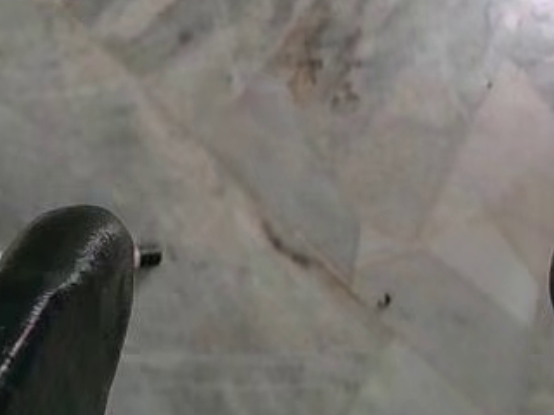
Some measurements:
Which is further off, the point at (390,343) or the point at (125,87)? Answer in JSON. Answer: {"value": "point at (125,87)"}
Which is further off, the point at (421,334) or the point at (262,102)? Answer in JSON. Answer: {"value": "point at (262,102)"}
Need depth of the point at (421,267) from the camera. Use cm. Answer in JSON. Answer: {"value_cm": 86.3}
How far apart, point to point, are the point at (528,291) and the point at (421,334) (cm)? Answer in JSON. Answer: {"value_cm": 16.1}
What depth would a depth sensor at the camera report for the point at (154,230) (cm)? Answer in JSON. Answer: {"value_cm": 84.2}
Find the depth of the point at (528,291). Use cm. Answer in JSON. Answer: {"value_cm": 86.5}
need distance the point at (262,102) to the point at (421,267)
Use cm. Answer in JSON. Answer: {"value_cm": 31.0}
